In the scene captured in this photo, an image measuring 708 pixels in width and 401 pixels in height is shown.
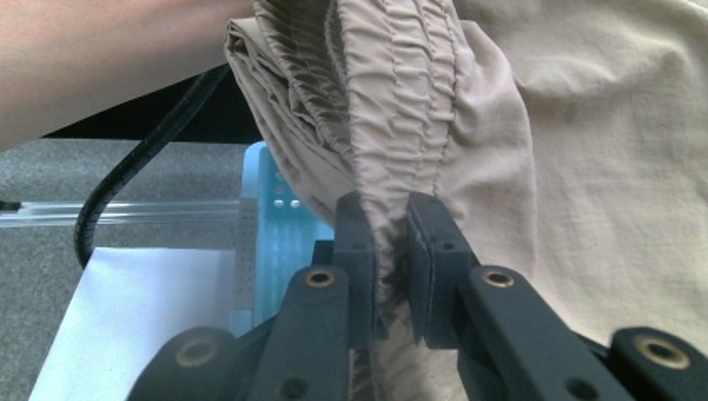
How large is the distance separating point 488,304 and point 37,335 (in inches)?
44.03

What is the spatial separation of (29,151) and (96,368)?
1.373m

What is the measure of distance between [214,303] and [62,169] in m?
1.263

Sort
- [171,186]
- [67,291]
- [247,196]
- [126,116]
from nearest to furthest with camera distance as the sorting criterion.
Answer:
[247,196] < [67,291] < [126,116] < [171,186]

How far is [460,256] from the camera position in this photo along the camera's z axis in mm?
73

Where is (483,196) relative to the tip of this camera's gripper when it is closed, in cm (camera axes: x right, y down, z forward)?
(3.6, -0.8, 1.3)

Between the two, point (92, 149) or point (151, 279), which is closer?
point (151, 279)

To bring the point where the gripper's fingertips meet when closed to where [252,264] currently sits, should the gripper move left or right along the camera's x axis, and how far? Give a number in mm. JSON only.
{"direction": "left", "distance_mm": 64}

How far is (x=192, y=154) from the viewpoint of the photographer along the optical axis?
4.389 ft

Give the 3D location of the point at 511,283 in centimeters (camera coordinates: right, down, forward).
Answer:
(3.0, 1.6, 6.8)

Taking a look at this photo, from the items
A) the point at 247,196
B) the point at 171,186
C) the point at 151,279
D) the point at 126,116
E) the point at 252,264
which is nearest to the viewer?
the point at 252,264

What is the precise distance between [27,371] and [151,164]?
69.3 centimetres

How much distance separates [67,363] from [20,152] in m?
1.365

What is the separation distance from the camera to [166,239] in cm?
108.0

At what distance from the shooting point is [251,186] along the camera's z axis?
24.6 centimetres

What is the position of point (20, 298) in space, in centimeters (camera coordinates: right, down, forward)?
(-81.9, 24.2, 88.8)

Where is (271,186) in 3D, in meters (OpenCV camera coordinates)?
(-0.061, -0.010, 0.272)

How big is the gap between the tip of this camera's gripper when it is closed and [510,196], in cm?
5.2

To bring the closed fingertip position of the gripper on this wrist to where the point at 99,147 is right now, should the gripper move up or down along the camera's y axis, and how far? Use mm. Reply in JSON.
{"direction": "up", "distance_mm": 191}

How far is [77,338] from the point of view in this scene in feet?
0.767

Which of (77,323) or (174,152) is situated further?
(174,152)

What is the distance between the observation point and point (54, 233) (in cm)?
102.4

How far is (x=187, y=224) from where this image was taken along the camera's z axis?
1130mm

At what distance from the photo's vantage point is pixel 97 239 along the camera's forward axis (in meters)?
1.034

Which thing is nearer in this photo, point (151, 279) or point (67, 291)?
point (151, 279)

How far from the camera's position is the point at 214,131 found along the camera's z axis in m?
1.154

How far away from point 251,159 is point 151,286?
4.72 inches
